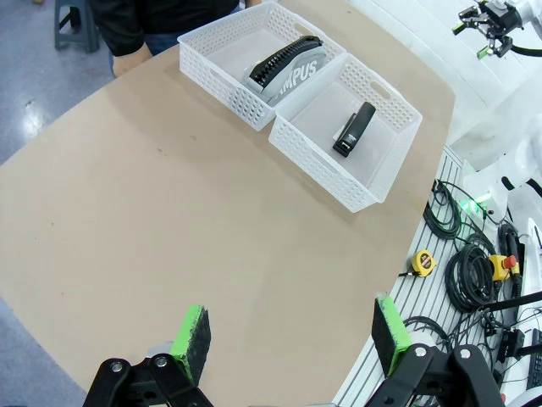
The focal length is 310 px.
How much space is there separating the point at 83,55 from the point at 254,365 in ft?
6.402

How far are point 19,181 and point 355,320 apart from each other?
548 mm

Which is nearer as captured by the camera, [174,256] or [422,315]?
[174,256]

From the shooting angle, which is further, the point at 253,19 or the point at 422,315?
the point at 422,315

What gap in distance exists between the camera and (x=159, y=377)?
0.296ft

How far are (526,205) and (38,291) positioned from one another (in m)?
2.314

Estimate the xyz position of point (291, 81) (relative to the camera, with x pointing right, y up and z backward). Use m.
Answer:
(0.037, 0.218, -0.504)

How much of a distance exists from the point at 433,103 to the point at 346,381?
2.475ft

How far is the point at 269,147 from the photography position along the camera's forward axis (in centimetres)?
50.4

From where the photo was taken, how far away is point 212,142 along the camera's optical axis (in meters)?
0.472

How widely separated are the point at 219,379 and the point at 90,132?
402 millimetres

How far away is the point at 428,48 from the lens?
1587mm

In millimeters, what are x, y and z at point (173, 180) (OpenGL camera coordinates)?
(-140, 39, -426)

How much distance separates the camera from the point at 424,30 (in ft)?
5.001

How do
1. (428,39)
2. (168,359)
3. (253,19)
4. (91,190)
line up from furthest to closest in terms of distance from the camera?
(428,39), (253,19), (91,190), (168,359)

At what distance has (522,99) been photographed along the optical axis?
127.1 cm

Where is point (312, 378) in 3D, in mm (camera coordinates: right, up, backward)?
(59, -240, -380)

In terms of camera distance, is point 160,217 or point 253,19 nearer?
point 160,217

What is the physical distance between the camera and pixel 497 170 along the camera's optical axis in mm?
750

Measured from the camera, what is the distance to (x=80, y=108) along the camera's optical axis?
1.364 ft

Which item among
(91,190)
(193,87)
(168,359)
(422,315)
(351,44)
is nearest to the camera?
(168,359)

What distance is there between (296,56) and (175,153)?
258mm

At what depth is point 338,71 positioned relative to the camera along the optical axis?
0.604m
